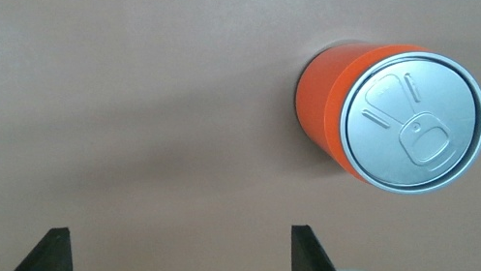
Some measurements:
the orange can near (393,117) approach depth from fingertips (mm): 260
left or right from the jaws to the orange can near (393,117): right
